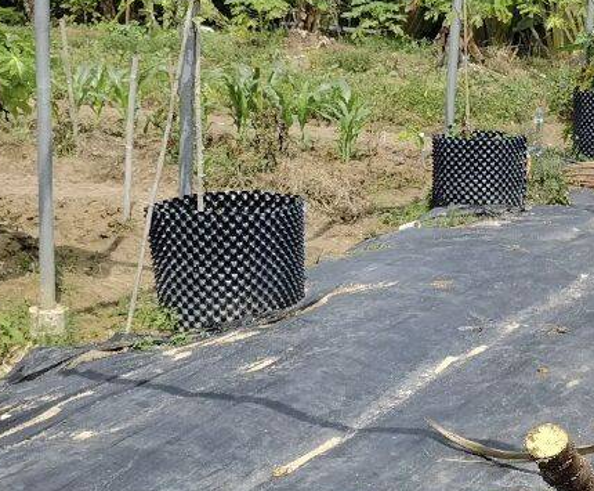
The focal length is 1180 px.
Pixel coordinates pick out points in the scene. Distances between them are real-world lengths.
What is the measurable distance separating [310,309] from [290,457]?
66.0 inches

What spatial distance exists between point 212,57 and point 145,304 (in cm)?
1066

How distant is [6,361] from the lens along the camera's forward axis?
5428 millimetres

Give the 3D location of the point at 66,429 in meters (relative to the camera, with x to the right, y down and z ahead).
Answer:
(-0.76, 0.61, 3.92)

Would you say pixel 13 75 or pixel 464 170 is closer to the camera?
pixel 13 75

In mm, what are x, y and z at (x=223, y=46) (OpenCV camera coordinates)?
(-1079, -2918, 17558)

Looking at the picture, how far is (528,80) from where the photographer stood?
16.4 metres

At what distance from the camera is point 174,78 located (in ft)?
18.6

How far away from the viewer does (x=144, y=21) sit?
1985 cm

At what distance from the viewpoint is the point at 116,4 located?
66.5ft

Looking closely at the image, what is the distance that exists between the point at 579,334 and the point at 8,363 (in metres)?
2.55

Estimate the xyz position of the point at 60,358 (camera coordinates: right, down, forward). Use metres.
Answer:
(-0.94, 0.45, 4.70)

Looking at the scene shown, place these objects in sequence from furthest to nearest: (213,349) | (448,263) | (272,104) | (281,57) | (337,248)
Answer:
(281,57) > (272,104) > (337,248) > (448,263) > (213,349)

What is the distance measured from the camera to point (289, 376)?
14.3 ft

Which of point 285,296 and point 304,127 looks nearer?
point 285,296

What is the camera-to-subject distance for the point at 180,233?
5.23 m

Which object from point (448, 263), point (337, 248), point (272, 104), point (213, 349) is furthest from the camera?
point (272, 104)

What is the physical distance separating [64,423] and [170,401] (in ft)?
1.23

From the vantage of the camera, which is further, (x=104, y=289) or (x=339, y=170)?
(x=339, y=170)

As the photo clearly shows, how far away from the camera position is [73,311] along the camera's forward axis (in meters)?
6.16

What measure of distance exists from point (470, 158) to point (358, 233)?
3.12ft

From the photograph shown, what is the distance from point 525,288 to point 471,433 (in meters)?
1.97

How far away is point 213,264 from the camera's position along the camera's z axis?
5.19 metres
